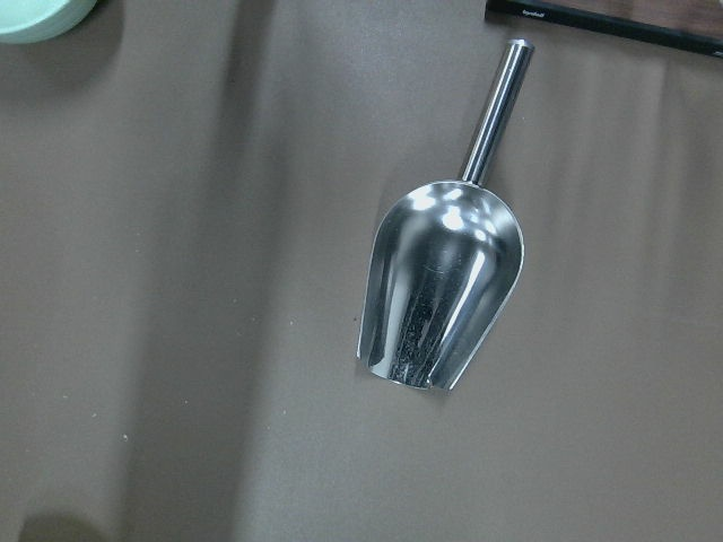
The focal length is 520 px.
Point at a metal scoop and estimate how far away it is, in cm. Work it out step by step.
Pixel: (445, 265)
Opposite edges: (417, 188), (523, 249)
Size in the image = √((523 − 417)² + (249 − 188)²) = 122 px
True size ≈ 7.9 cm
Depth = focal length × true size / size in the image = 520 × 7.9 / 122 = 33.7 cm
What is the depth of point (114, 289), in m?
0.37
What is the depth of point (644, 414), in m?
0.38
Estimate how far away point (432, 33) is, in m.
0.38
